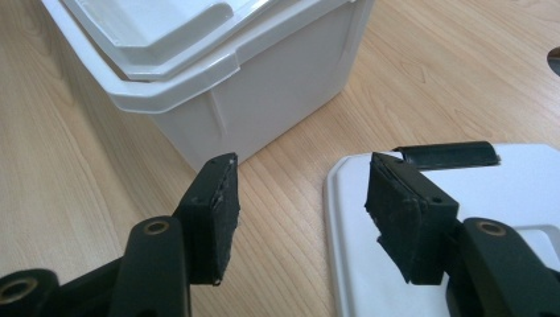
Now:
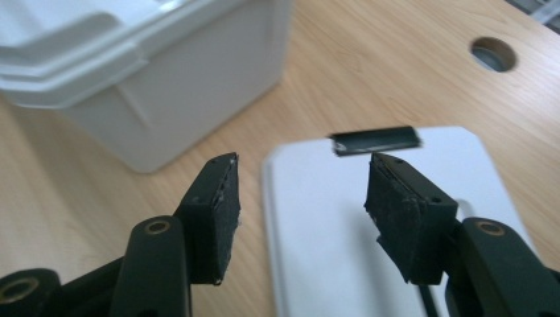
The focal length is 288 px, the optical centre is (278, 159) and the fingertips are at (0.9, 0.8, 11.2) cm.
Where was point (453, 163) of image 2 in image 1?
[537, 183]
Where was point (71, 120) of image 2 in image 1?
[159, 125]
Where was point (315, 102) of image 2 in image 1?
[377, 113]
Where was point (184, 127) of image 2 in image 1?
[251, 135]
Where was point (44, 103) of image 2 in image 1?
[147, 108]
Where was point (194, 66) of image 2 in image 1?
[275, 74]
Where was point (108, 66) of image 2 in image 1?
[210, 73]
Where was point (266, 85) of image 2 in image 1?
[330, 94]
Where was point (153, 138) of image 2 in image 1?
[225, 144]
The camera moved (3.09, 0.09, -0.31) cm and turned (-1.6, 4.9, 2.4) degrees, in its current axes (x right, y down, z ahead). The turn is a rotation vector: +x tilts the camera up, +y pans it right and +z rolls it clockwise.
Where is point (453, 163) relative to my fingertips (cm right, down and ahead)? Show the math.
Match in image 1: (537, 183)
Lens distortion: small
Without the rotation = (537, 183) rotated by (1.6, -4.9, -2.4) degrees = (496, 164)
Shift in x = 496 − 453 = 43 px
Pixels from centre = 496 − 278 = 218 px
Depth = (focal length × move right − pixels from centre × move ahead) / shift = (288 × 3.09 − 218 × (-0.31)) / 43 = (889.92 − (-67.58)) / 43 = 957.5 / 43 = 22.3 cm
Right of the camera = (x − centre x) × depth / focal length = (453 − 278) × 22.3 / 288 = 13.6 cm
Down from the camera = (y − centre y) × depth / focal length = (163 − 159) × 22.3 / 288 = 0.3 cm
Offset = (right, down, depth) − fingertips = (13.6, 0.3, 22.3) − (0.9, 0.8, 11.2) = (12.7, -0.5, 11.1) cm
Between the fingers? no
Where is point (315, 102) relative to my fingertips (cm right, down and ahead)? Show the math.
Match in image 1: (377, 113)
Lens distortion: small
Without the rotation = (377, 113) rotated by (1.6, -4.9, -2.4) degrees = (348, 102)
Shift in x = 348 − 315 = 33 px
Pixels from centre = 348 − 278 = 70 px
Depth = (focal length × move right − pixels from centre × move ahead) / shift = (288 × 3.09 − 70 × (-0.31)) / 33 = (889.92 − (-21.7)) / 33 = 911.62 / 33 = 27.6 cm
Right of the camera = (x − centre x) × depth / focal length = (315 − 278) × 27.6 / 288 = 3.5 cm
Down from the camera = (y − centre y) × depth / focal length = (102 − 159) × 27.6 / 288 = -5.5 cm
Offset = (right, down, depth) − fingertips = (3.5, -5.5, 27.6) − (0.9, 0.8, 11.2) = (2.6, -6.3, 16.4) cm
Between the fingers? no
